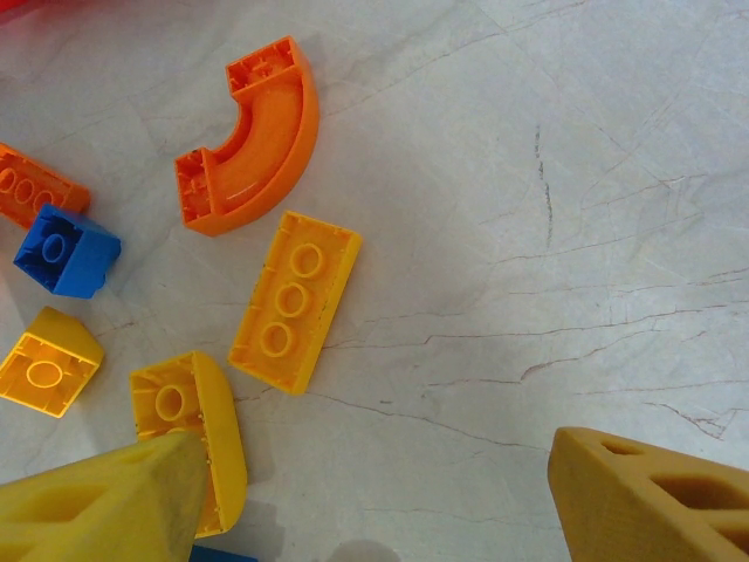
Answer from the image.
If this photo were rotated 90 degrees clockwise, would the yellow block at pixel (313,252) be below or above the small blue brick at pixel (66,252)? below
Sweeping the curved orange brick at pixel (229,184) farther from the small blue brick at pixel (66,252): fingers go on which side of the curved orange brick at pixel (229,184), left or right, in the camera view? left
Should the gripper head left in the camera's view if it wants to get sideways closer to the curved orange brick at pixel (229,184)? yes
